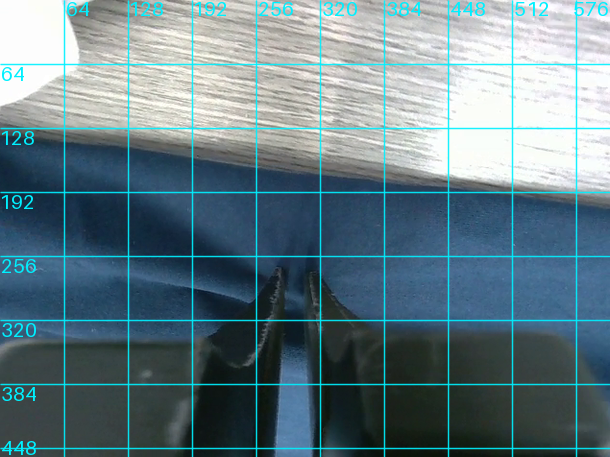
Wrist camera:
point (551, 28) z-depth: 9.5 cm.
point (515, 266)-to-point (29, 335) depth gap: 4.8 cm.
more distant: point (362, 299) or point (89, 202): Point (362, 299).
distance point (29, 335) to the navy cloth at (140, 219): 10.8 cm.
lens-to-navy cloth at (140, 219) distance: 13.6 cm.
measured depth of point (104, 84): 11.2 cm.
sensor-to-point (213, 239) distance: 14.0 cm.
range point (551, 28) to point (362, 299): 10.7 cm.
